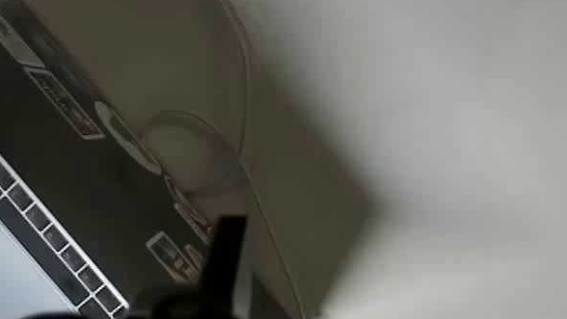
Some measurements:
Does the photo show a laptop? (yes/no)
Yes
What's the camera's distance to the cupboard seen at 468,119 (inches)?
Not in this picture
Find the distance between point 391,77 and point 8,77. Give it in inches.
8.9
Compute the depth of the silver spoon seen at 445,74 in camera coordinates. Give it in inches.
Silver spoon not found
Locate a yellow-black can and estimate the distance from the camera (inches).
Not visible
